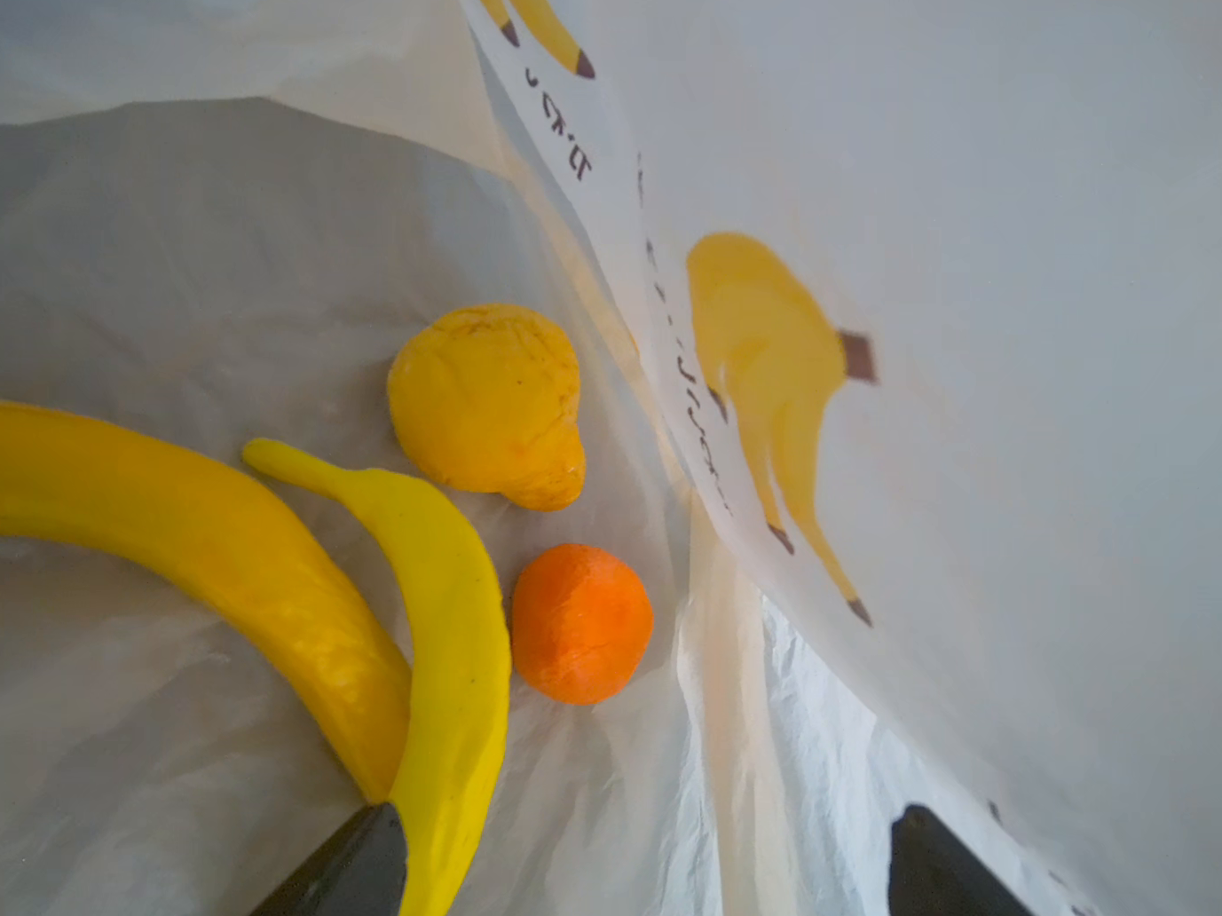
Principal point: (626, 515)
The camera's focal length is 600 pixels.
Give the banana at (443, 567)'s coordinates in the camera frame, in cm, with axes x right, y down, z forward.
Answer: (-5.5, 1.6, 16.7)
